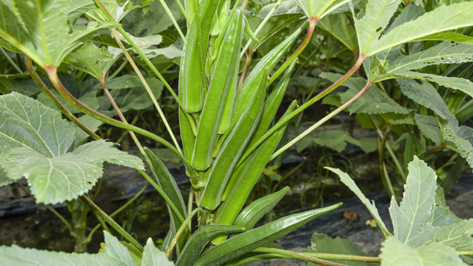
Question: Camera-to-green okra pod at (218, 95) range? No need to be exact.
Answer: approx. 325 mm

Question: How far from the camera would you say the okra leaf at (467, 89) is? No need to be exact.
Answer: approx. 318 mm

Question: Give me the depth of the surface at (35, 112). No need to be exact.
Answer: approx. 333 mm

Question: what depth is the surface at (4, 120) at
No need to be exact.
Answer: approx. 309 mm

